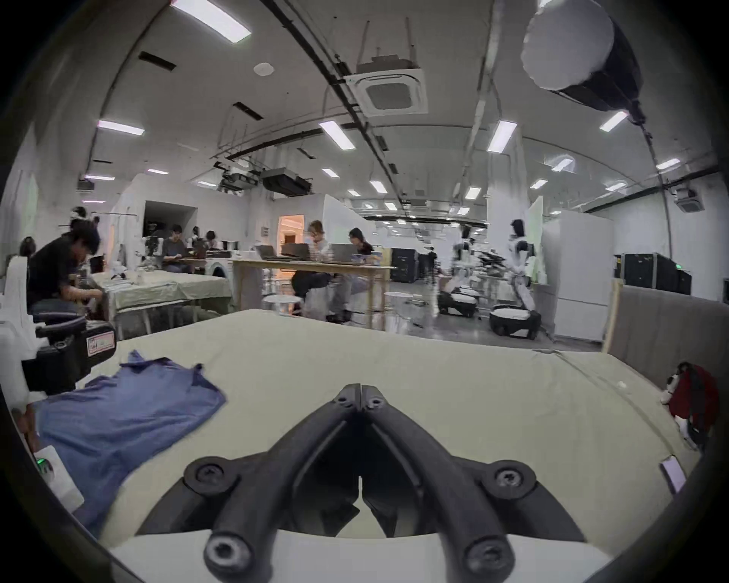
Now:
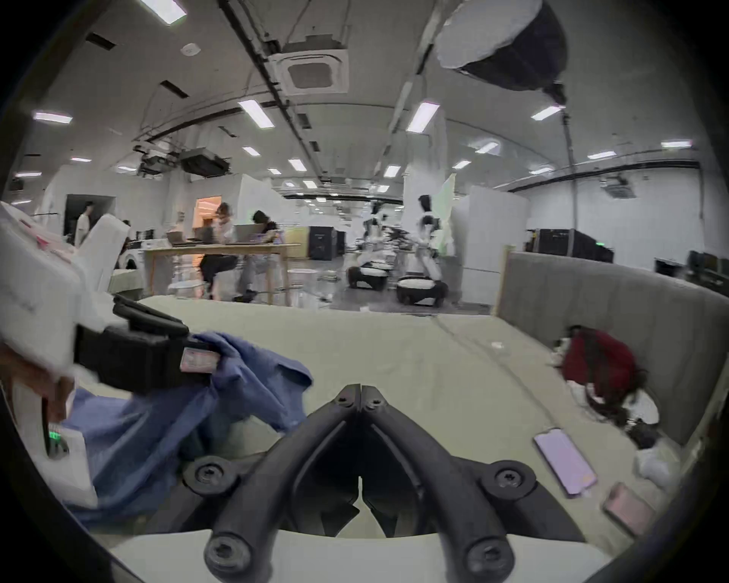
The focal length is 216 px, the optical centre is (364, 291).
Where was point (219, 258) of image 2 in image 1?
[311, 275]
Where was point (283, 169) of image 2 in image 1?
[362, 191]
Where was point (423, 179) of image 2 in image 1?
[506, 201]
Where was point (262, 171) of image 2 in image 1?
[341, 192]
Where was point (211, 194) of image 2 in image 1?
[294, 212]
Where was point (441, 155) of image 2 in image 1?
[522, 176]
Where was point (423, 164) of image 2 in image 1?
[505, 185]
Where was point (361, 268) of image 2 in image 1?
[452, 294]
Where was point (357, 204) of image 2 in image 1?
[436, 227]
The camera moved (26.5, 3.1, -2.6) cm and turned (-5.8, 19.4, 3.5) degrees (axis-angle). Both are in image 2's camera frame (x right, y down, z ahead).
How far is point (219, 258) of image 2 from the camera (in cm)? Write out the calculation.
In image 1: (311, 275)
Lens distortion: too large to triangulate
Depth by eye ≈ 222.5 cm
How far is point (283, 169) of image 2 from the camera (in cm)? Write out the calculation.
In image 1: (362, 191)
Lens distortion: too large to triangulate
Depth by eye ≈ 756.8 cm
